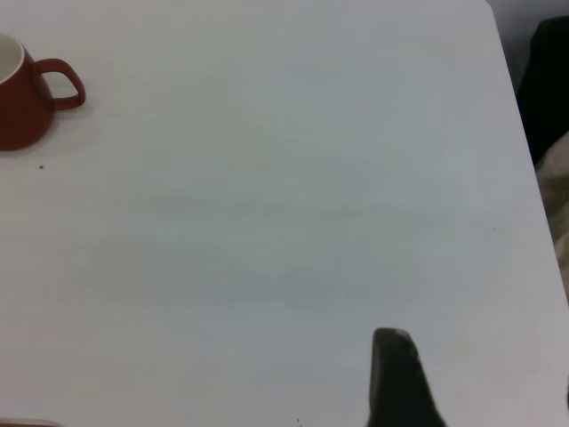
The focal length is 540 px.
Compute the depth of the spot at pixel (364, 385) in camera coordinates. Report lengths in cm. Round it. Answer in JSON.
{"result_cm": 46}

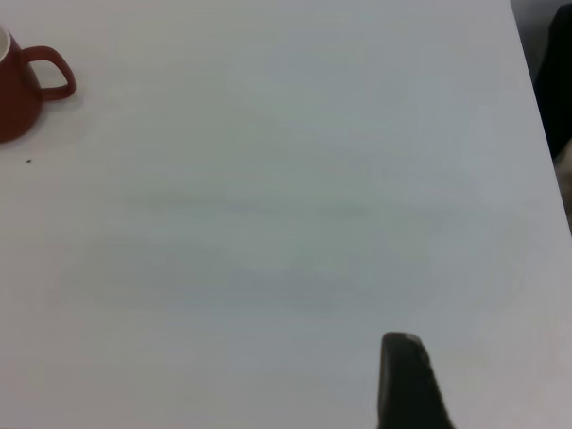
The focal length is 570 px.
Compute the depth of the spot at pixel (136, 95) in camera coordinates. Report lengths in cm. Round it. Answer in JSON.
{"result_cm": 58}

